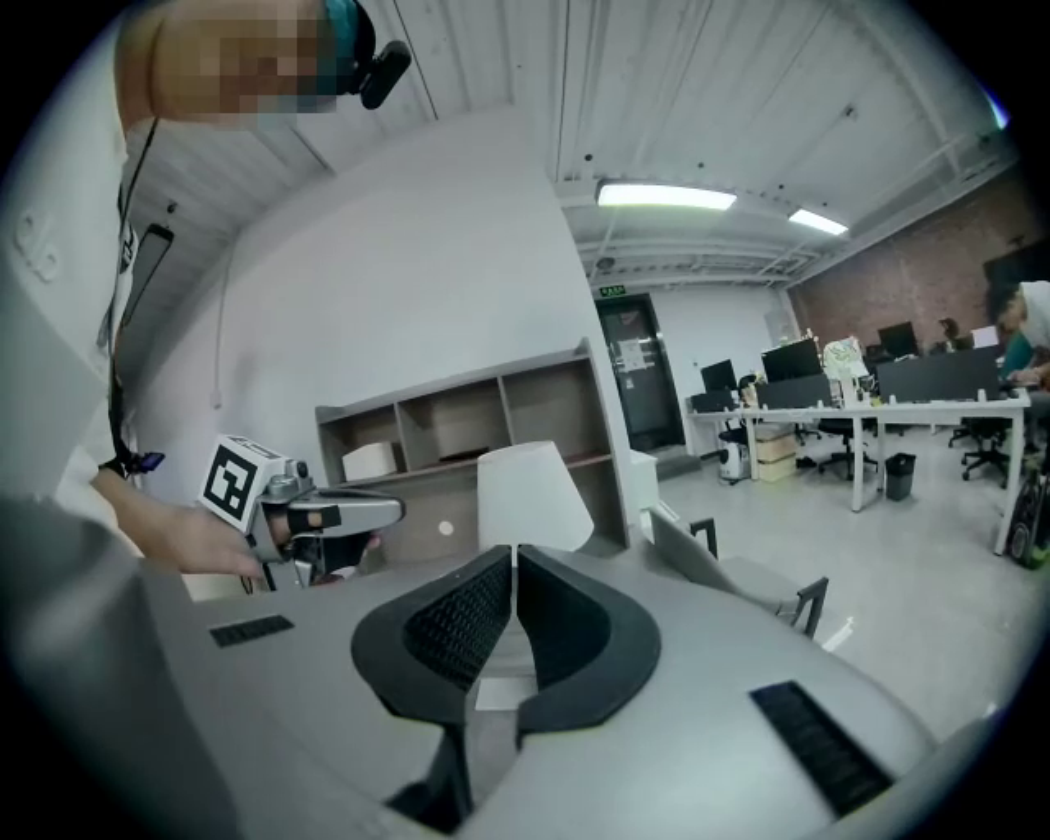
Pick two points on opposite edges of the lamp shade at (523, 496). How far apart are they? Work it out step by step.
Real span ≈ 17.7 cm
Opposite edges: (480, 498), (580, 495)
Apparent span = √((580 − 480)² + (498 − 495)²) = 100 px
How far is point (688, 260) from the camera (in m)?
2.769
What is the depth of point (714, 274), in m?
2.955
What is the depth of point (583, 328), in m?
0.795
